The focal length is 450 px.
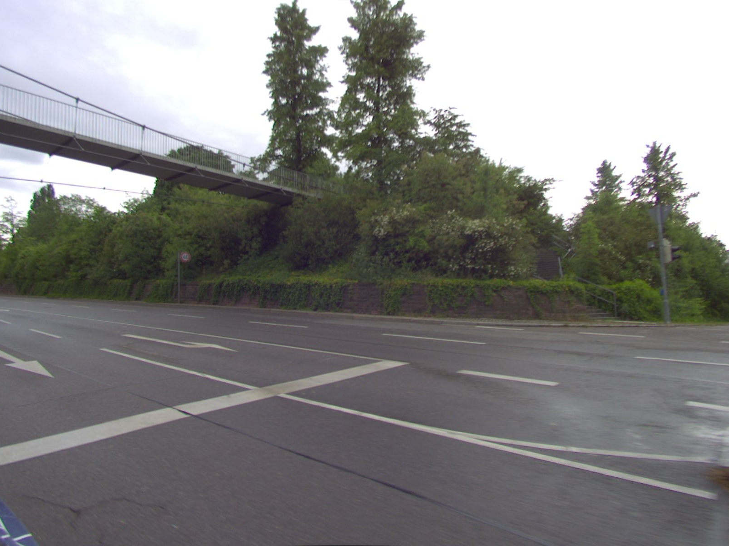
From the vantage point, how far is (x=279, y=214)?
29.1 metres

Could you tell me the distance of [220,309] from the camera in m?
23.6

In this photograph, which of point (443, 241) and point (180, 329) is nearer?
point (180, 329)

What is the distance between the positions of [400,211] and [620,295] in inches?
379

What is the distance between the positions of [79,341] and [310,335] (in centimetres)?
598

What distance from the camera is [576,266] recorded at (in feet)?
78.1

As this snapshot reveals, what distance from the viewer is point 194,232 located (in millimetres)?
29605

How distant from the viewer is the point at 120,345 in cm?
1085

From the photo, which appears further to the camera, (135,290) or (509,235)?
(135,290)

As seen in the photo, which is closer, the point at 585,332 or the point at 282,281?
the point at 585,332

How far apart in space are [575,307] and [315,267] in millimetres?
11328

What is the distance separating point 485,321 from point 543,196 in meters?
13.5

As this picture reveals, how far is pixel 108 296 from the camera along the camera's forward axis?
3314cm

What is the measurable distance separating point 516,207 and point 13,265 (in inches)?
2256

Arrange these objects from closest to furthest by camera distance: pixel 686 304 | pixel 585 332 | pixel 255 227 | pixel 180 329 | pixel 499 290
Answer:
1. pixel 585 332
2. pixel 180 329
3. pixel 499 290
4. pixel 686 304
5. pixel 255 227

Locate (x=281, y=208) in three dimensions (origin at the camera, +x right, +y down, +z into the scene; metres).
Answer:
(-5.23, -3.93, 28.28)

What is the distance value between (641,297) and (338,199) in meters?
15.4

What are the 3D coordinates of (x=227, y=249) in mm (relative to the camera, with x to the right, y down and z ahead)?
(-8117, -1343, 26572)

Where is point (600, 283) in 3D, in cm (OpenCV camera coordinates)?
(1056, 46, 2083)

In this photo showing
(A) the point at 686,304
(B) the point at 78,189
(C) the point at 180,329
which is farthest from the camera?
(A) the point at 686,304

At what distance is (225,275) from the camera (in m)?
26.6

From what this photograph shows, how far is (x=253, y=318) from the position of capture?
1929 cm

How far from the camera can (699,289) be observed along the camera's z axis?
1047 inches
